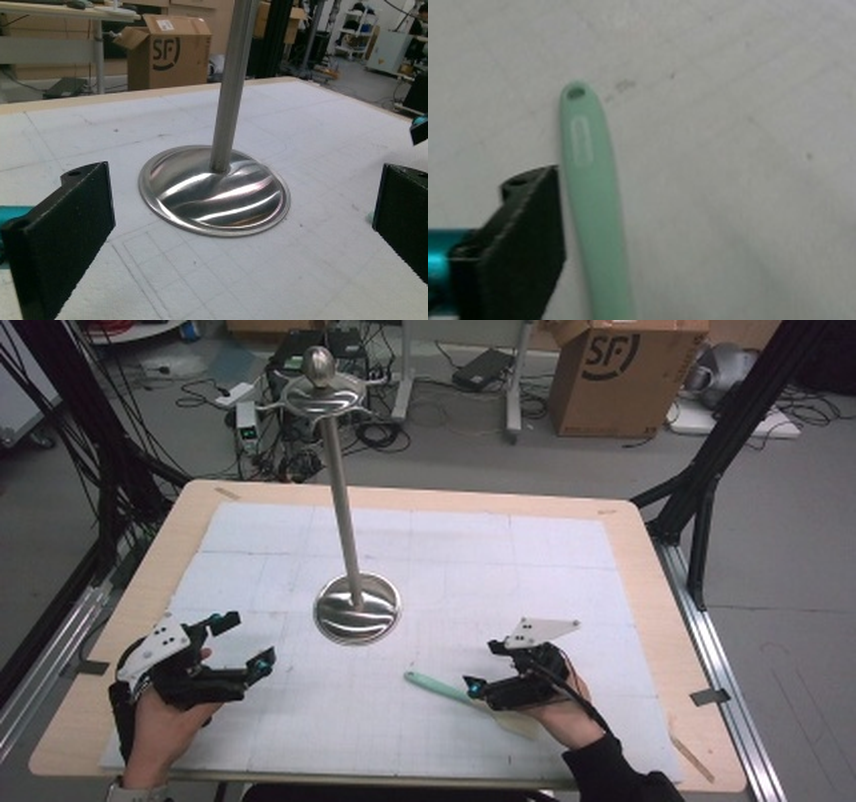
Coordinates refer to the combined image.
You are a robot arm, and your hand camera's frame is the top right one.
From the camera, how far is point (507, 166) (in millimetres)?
182

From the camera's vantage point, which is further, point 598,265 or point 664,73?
point 664,73

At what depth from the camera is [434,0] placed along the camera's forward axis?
0.848 feet

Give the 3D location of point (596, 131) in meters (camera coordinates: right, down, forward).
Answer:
(-0.018, -0.012, 0.184)

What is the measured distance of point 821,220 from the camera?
5.85 inches

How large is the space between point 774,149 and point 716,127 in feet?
0.080

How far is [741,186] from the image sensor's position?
0.525 feet

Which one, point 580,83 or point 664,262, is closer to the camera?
point 664,262

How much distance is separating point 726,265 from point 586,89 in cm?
9.7

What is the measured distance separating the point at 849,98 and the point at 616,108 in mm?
93

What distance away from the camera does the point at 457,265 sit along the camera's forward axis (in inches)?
2.60

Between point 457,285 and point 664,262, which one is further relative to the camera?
point 664,262

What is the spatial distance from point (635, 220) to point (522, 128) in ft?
0.221

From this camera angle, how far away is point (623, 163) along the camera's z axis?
175 mm

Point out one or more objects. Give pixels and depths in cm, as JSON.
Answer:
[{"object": "spatula handle", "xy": [596, 230], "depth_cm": 15.8}]

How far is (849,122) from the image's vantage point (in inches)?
6.55

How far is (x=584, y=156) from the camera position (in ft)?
0.582

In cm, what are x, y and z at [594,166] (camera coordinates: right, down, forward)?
(-1.8, 0.3, 17.4)
